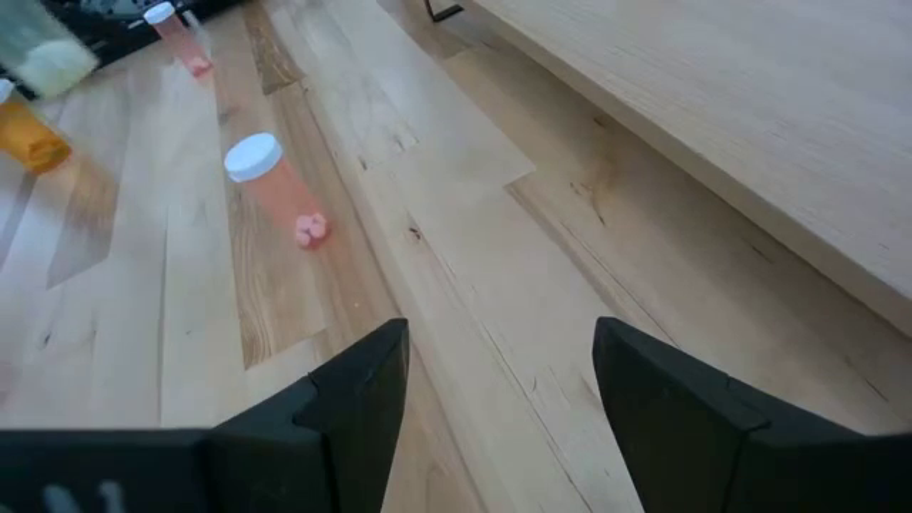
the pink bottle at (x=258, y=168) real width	2.4 centimeters
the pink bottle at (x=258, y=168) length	6.5 centimeters
